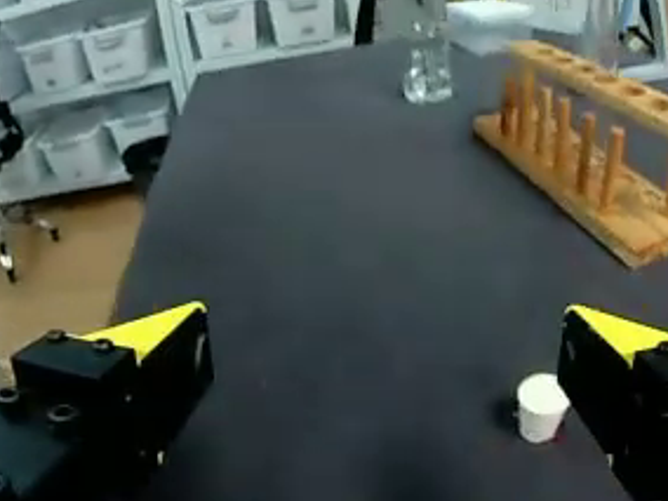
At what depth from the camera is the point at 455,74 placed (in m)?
0.62

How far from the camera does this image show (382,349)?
0.25 meters

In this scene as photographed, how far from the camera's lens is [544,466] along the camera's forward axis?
179 millimetres

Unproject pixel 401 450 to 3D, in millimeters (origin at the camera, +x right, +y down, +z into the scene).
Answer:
(26, 88, 203)

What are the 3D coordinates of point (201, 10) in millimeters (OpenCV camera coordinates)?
(-551, -919, 1756)

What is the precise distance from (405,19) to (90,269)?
140.7 cm

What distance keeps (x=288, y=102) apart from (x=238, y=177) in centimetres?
20.5

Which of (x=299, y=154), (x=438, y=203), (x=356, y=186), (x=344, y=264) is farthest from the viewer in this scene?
(x=299, y=154)

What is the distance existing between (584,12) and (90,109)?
282.4 cm

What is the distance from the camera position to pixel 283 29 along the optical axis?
1830mm

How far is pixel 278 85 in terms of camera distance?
2.226ft

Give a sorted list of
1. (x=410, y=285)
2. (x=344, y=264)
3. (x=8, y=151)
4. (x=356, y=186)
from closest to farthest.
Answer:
(x=410, y=285) < (x=344, y=264) < (x=356, y=186) < (x=8, y=151)

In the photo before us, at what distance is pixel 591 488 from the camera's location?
0.16 meters

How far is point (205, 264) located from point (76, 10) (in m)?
2.28

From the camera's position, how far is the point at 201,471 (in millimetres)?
205

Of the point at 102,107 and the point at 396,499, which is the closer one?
the point at 396,499

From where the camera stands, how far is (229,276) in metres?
0.32

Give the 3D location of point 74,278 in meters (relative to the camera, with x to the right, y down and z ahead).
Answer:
(-0.958, 0.149, 1.668)

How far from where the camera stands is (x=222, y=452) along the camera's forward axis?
8.37 inches

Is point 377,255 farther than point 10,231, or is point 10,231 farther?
point 10,231

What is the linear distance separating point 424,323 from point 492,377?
5.2 centimetres

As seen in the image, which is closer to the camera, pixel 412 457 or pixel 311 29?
pixel 412 457

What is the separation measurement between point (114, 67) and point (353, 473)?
2016 mm
